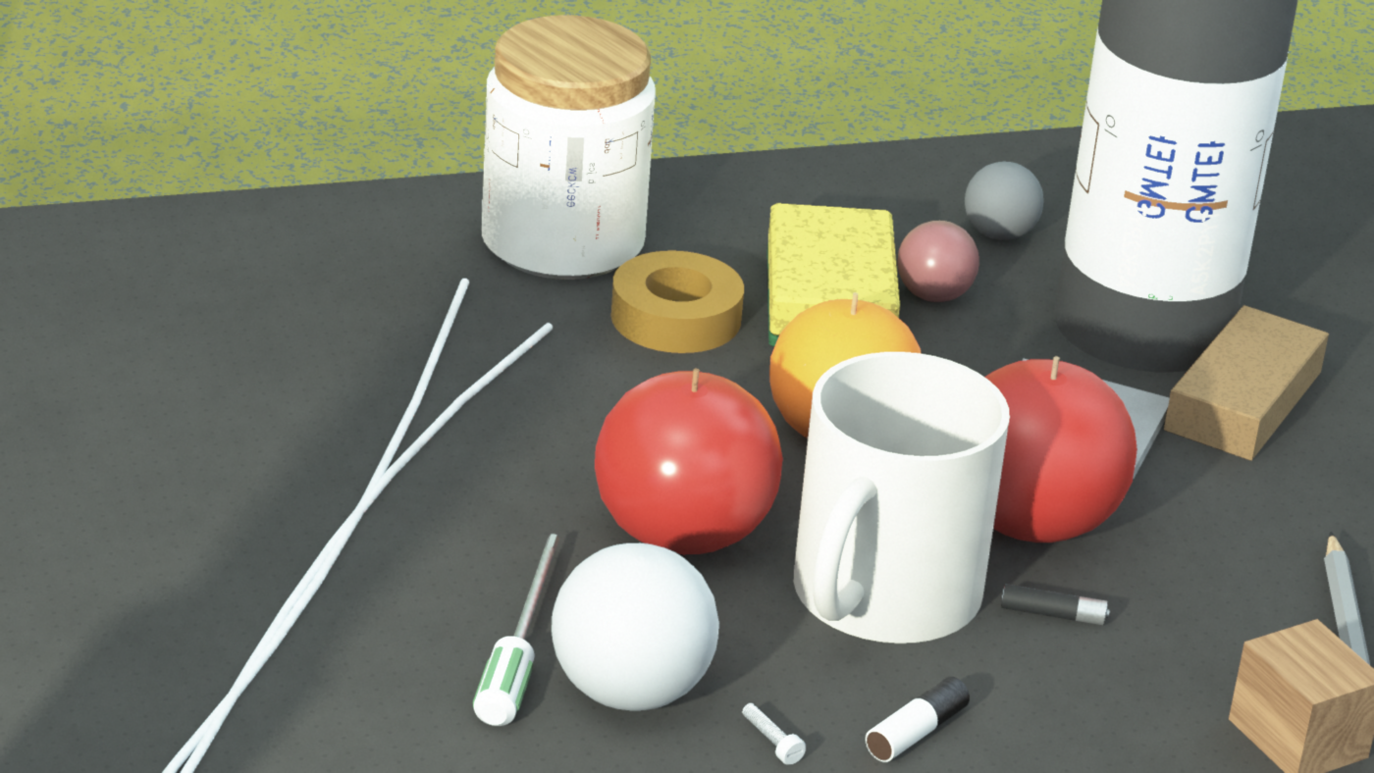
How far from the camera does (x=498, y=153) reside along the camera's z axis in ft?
5.03

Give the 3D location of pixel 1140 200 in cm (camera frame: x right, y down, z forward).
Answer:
(21.0, -8.6, 147.7)

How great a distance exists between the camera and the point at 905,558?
1306 millimetres

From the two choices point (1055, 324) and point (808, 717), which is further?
point (1055, 324)

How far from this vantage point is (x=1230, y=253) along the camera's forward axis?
4.916 ft

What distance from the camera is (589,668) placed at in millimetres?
1248

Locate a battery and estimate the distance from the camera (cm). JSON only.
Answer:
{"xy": [917, 719], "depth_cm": 126.7}

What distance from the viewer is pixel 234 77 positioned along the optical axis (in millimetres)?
3054

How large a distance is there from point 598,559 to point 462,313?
11.57 inches

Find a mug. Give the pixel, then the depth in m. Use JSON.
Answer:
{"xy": [899, 511], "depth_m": 1.294}

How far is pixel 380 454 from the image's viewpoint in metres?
1.42

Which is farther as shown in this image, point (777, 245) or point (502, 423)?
point (777, 245)

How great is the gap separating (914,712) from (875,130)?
5.981 feet

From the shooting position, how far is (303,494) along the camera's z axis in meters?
1.39

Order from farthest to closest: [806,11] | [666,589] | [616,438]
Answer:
[806,11] > [616,438] > [666,589]

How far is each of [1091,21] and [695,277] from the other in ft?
5.98

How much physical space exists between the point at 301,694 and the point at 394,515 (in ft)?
0.42

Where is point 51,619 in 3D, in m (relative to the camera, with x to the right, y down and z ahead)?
(-0.260, 0.095, 1.304)

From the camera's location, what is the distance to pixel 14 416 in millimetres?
1426
